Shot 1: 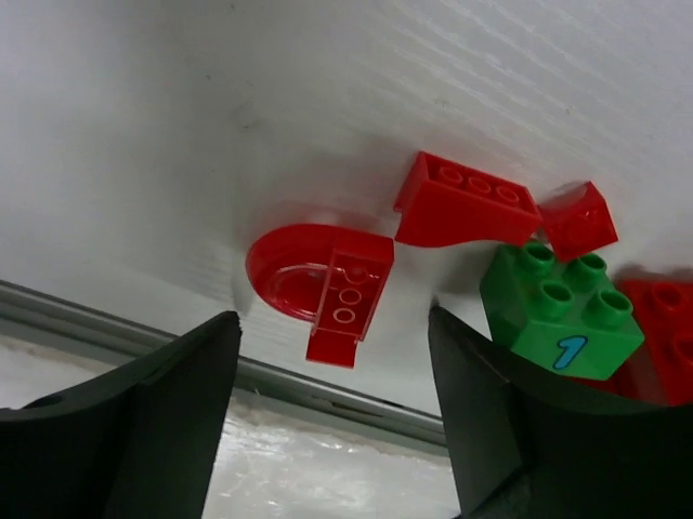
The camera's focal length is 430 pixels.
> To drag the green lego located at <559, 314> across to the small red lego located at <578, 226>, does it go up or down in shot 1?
up
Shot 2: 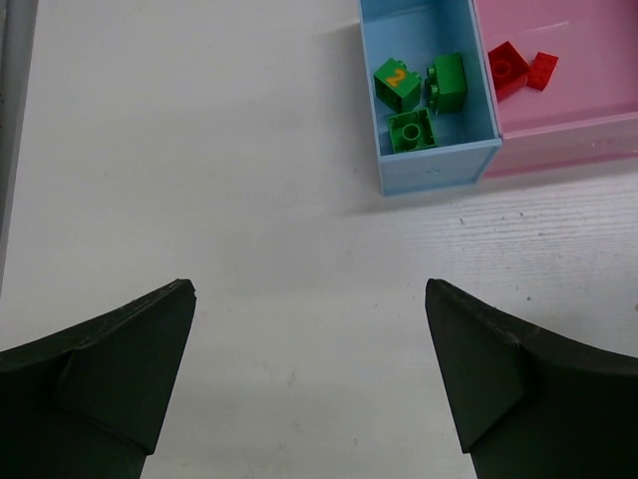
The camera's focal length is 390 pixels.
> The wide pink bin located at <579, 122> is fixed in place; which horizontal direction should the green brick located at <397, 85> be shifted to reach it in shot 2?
right
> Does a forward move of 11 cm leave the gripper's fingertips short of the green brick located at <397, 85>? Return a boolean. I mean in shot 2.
true
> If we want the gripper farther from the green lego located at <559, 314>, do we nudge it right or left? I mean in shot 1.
left
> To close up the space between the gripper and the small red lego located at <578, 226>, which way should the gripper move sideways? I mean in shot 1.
right
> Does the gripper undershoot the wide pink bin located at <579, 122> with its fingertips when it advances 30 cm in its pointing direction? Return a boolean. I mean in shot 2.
false
